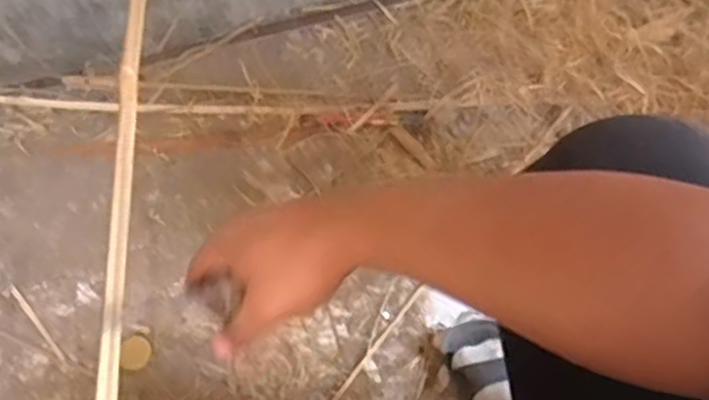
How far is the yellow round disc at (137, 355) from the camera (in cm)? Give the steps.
Edge pixels: (135, 334), (135, 371)
Physical size ≈ 4.3 cm
Size in pixels = 371 − 334 = 37 px
Focal length ≈ 710 px
Depth = focal length × physical size / size in pixels = 710 × 4.3 / 37 = 82.5 cm
